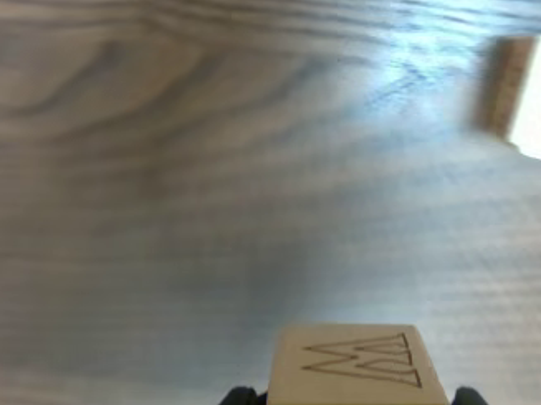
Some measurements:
- Please tell me the depth of the point at (47,146) as seen from the camera. Round it. Spell it out.
- Eighteen centimetres.
- Tell me how far into the scene the point at (421,40) sits, measured from the camera. Round it. Spell it out.
- Sixteen centimetres.
- How far away does the point at (20,90) sit from the point where this was shot? Round it. Spell it out.
- Eighteen centimetres.
- Does the gap between the lens and the point at (235,123) exceed 42 centimetres?
- No.
- Depth to the point at (530,7), please. Round it. Spell it out.
- Sixteen centimetres.
- What's the z-distance of the point at (161,159) from the camera? Round it. Spell it out.
- Eighteen centimetres.
